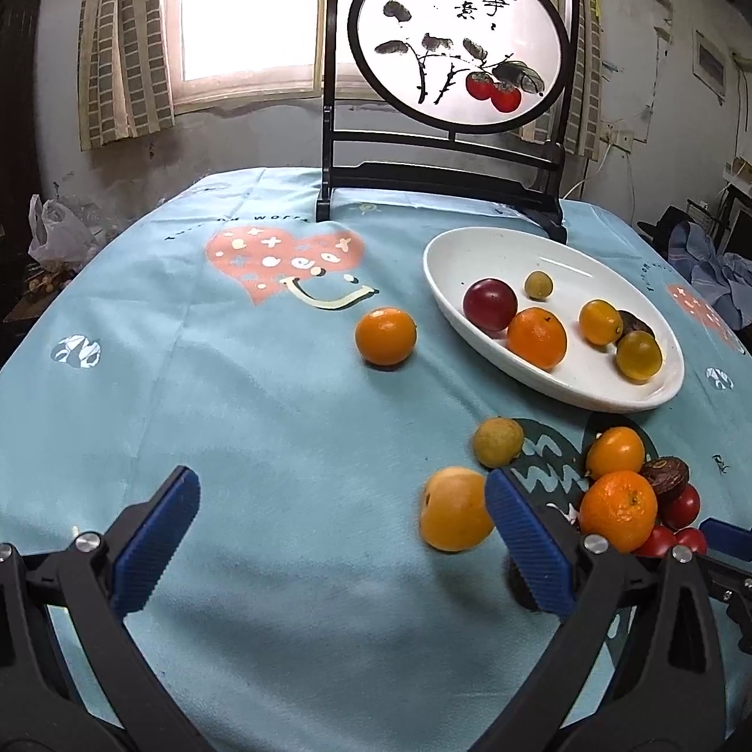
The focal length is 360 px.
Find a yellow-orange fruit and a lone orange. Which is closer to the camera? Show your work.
Yellow-orange fruit: at (454, 509), depth ≈ 13.1 cm
Lone orange: at (386, 336), depth ≈ 21.5 cm
Comparison: 13.1 < 21.5
Closer: yellow-orange fruit
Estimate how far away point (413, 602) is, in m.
0.126
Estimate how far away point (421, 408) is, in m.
0.207
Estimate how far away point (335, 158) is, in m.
0.958
